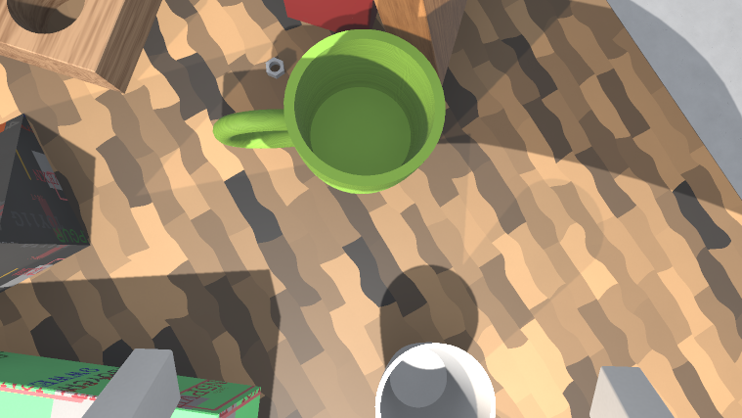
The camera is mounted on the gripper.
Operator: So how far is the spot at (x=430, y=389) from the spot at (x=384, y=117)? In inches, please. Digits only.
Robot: 5.8
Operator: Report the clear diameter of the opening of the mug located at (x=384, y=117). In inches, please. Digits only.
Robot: 2.4
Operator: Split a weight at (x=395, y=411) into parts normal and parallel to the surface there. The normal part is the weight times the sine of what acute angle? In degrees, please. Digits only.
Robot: 11
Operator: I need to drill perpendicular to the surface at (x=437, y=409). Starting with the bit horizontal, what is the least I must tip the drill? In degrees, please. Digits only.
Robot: 11
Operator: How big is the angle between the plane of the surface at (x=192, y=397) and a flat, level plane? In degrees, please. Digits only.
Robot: 90
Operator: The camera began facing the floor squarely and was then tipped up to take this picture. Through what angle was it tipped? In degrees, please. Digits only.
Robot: 6
